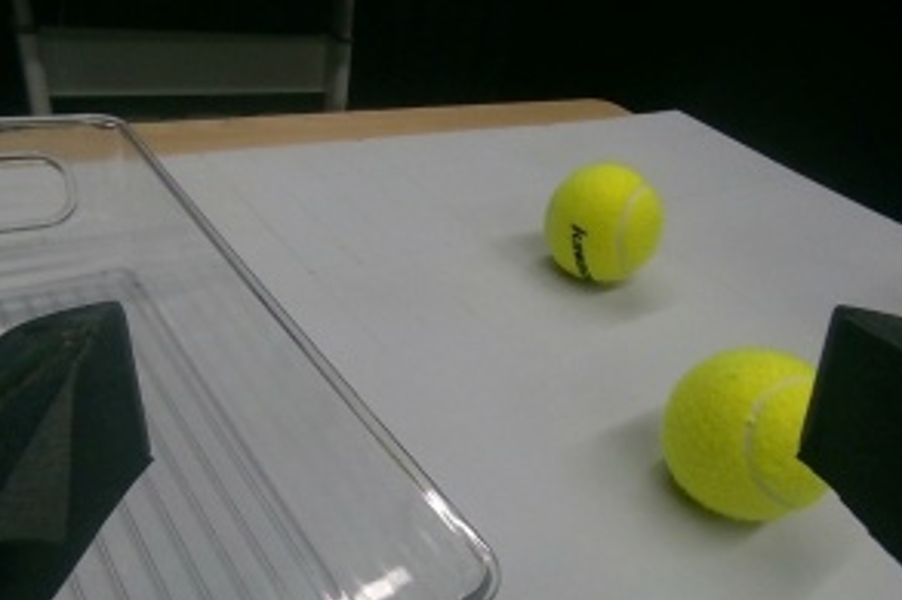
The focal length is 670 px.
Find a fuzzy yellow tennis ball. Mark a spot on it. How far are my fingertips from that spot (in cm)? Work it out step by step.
Where the fingertips would meet: at (473, 340), depth ~ 10.8 cm
Fuzzy yellow tennis ball: at (740, 398), depth ~ 23.9 cm
Ahead = object depth - fingertip depth = 23.9 - 10.8 = 13.1 cm
Right of the fingertips ~ 10.2 cm
Down from the fingertips ~ 1.5 cm
Straight-line distance = sqrt(ahead**2 + right**2 + down**2) = sqrt(13.1**2 + 10.2**2 + 1.5**2) = 16.7 cm
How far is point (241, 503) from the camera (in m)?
0.23
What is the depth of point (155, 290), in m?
0.30
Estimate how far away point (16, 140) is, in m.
0.25
